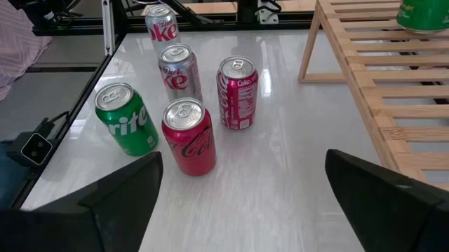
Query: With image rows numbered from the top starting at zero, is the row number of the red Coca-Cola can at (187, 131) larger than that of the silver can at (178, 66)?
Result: Yes
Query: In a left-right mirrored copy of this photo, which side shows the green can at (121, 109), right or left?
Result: Right
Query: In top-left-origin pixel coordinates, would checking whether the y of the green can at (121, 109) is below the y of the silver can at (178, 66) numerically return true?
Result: No
